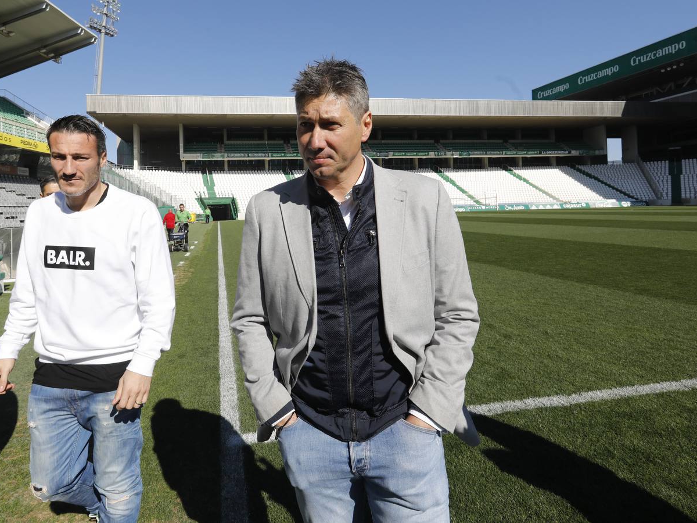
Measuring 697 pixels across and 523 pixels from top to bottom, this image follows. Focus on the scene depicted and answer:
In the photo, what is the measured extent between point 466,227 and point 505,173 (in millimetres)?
31666

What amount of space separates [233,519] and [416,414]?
1.53 m

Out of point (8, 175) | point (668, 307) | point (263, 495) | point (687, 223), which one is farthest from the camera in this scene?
point (8, 175)

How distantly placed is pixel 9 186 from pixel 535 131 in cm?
5179

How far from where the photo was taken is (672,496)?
2429 millimetres

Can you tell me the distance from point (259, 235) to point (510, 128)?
57.8m

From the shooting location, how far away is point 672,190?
1688 inches

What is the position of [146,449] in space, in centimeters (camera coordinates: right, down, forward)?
(-138, 128, 307)

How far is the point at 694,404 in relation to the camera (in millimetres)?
3413

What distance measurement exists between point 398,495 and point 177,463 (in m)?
2.03

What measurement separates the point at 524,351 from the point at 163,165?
50.7 meters

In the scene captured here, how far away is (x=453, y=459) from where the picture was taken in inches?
113

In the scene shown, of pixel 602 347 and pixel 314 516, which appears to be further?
pixel 602 347

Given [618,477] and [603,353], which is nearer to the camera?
[618,477]

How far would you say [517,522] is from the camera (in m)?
2.30

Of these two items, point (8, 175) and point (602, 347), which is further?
point (8, 175)

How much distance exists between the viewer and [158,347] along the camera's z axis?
6.33ft

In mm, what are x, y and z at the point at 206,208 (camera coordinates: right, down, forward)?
(-12287, -4547, 39177)

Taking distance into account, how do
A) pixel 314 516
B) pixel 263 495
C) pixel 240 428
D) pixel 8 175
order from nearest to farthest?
pixel 314 516 < pixel 263 495 < pixel 240 428 < pixel 8 175

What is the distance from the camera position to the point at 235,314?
5.17 ft

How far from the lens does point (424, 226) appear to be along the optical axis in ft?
4.88

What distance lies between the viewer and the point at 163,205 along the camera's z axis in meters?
33.3

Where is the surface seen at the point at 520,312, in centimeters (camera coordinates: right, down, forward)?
(233, 69, 625)
